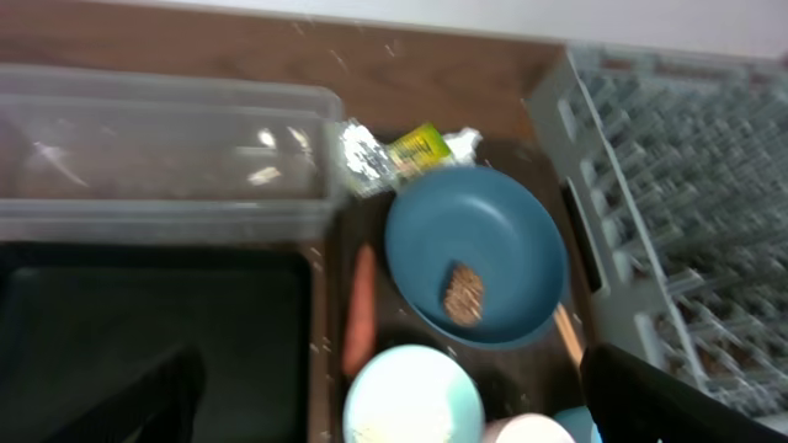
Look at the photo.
Question: the dark blue dish how wide
Answer: 20.1 centimetres

Question: Range to the light blue cup @ column 414, row 393?
Answer: 36.8 centimetres

Question: In this picture, how far from the camera is the carrot?
Answer: 37.5 centimetres

